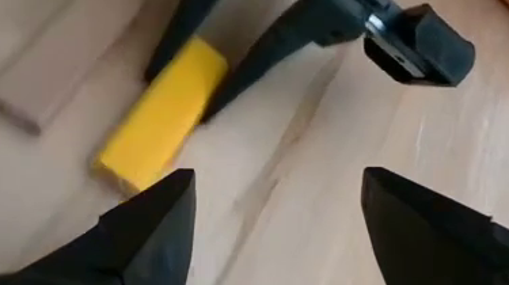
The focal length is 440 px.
Estimate the left/right move needed to align the gripper with the yellow block seen at (136, 156). Use millimeters. -> 51 mm left.
If the hand keeps moving straight where it points, how far until the fingertips are level with the yellow block seen at (136, 156) (millimeters)? -> Approximately 57 mm.
